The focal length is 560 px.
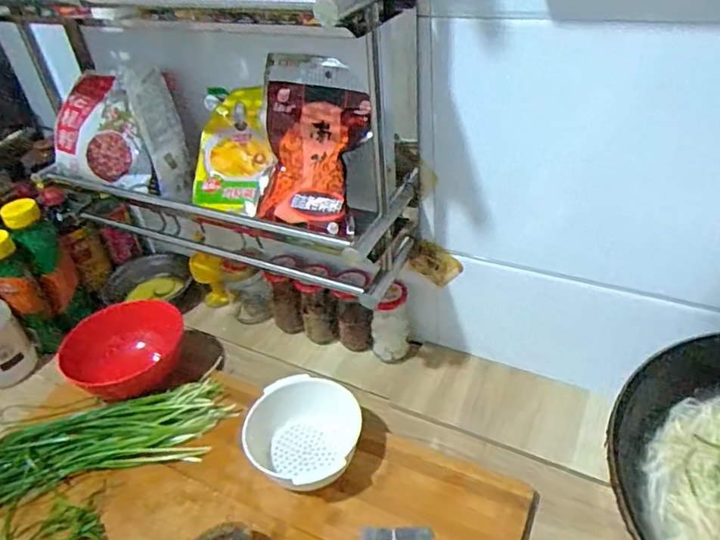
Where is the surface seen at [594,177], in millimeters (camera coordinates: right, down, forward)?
(326, -128, 770)

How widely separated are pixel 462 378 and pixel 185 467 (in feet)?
1.313

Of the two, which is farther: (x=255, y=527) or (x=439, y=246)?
(x=439, y=246)

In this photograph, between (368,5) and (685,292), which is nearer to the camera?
(368,5)

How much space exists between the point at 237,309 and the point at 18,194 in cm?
39.9

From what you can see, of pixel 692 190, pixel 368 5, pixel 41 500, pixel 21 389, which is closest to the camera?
pixel 368 5

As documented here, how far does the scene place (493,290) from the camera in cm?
78.0

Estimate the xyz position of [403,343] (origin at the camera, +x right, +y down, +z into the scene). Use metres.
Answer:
(0.066, 0.113, 0.847)

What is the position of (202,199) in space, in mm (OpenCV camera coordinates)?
(-219, -98, 772)

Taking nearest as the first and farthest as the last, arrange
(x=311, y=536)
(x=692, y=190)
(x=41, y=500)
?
(x=311, y=536)
(x=41, y=500)
(x=692, y=190)

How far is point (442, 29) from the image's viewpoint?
0.587 m

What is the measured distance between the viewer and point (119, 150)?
79.3 cm

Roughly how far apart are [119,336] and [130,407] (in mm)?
114

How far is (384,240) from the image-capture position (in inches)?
26.91

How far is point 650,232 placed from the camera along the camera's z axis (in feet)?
2.762

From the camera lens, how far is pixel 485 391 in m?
0.793

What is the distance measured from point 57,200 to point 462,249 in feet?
2.184

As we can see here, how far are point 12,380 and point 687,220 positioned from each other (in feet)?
3.684

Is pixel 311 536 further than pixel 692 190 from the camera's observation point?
No

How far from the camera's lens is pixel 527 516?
63.4 centimetres

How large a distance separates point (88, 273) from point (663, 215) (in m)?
0.973

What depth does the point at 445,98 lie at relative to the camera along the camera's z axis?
2.082ft

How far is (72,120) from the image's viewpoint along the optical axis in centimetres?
80.5
